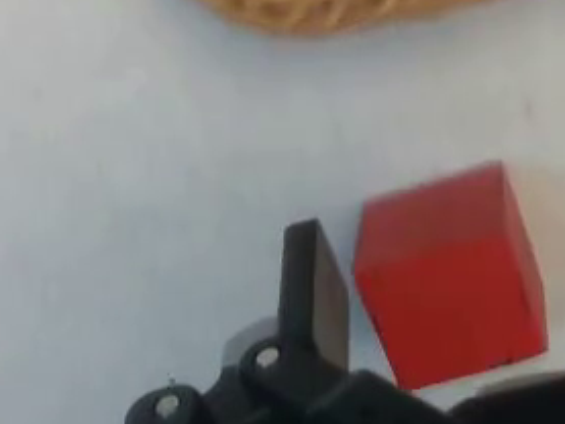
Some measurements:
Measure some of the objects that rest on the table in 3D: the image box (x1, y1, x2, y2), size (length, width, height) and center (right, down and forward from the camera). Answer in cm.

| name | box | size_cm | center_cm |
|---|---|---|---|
| red cube | [355, 163, 547, 389] | [5.1, 4.8, 5.1] | [5.6, 1.8, 39.6] |

